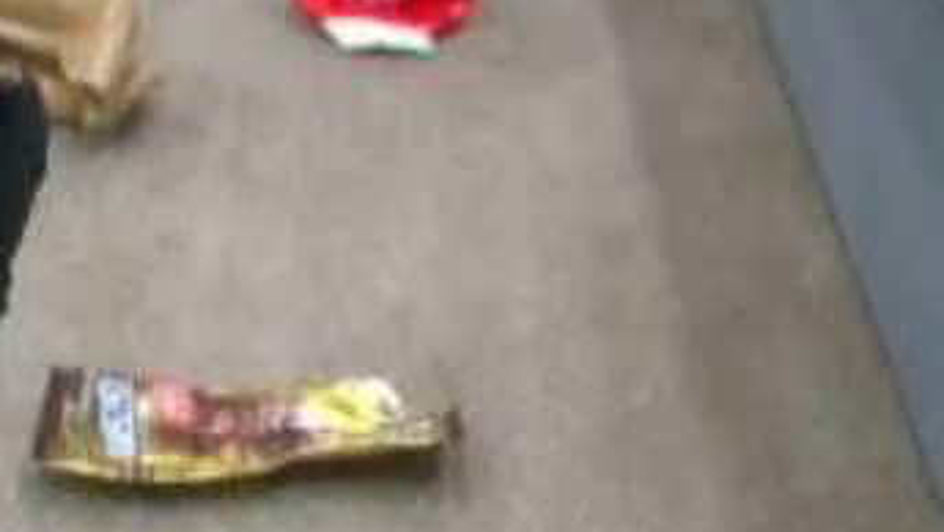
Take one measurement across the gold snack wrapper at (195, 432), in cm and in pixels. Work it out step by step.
Real size: about 20.7 cm
Edge pixels: (40, 426), (454, 442)
Size in pixels = sqrt((454 - 40)^2 + (442 - 426)^2) = 414 px
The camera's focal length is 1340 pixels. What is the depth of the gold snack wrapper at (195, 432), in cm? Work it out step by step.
Depth = focal length * real size / size in pixels = 1340 * 20.7 / 414 = 67.0 cm
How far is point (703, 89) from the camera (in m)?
1.005
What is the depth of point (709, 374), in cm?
76.3
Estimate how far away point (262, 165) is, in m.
0.873
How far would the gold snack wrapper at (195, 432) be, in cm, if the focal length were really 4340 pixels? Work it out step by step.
Depth = focal length * real size / size in pixels = 4340 * 20.7 / 414 = 217.0 cm
